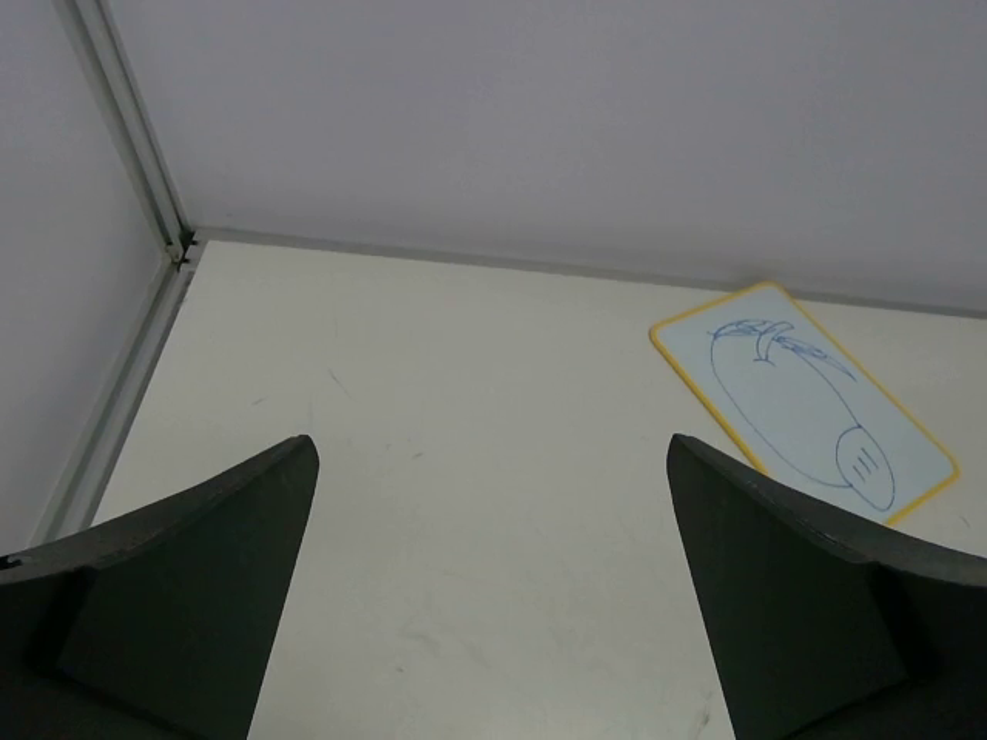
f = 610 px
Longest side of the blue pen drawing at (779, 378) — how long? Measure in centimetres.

Estimated 24.7 cm.

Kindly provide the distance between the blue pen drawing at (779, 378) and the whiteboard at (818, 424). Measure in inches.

Best guess: 2.5 in.

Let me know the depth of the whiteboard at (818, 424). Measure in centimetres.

The depth is 64.1 cm.

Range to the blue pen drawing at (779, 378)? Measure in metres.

0.671 m.

